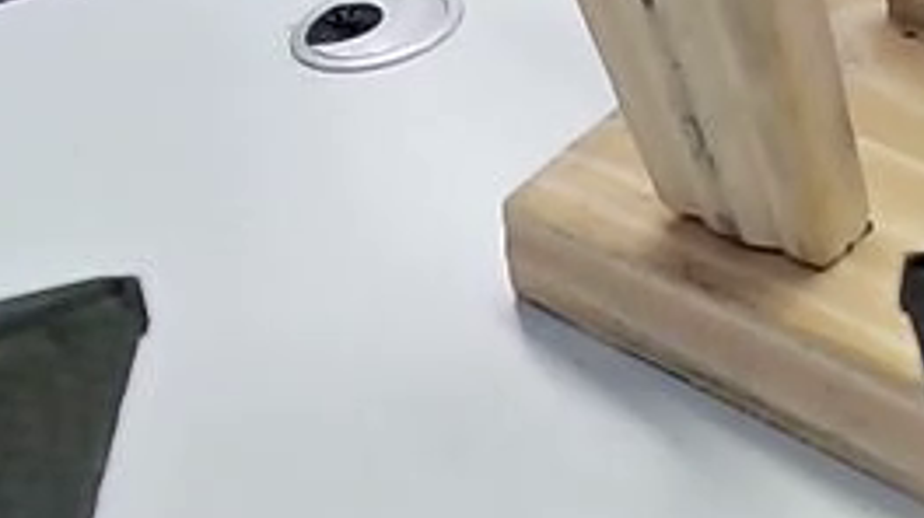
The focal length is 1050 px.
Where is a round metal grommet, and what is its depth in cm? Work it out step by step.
Location: (376, 26)
Endpoints: (291, 48), (461, 5)
Apparent size = sqrt((461 - 291)^2 + (48 - 5)^2) = 175 px
Actual size ≈ 6.0 cm
Depth = focal length * actual size / apparent size = 1050 * 6.0 / 175 = 36.0 cm
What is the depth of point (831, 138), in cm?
17.9
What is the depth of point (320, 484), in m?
0.218
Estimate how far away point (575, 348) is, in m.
0.235
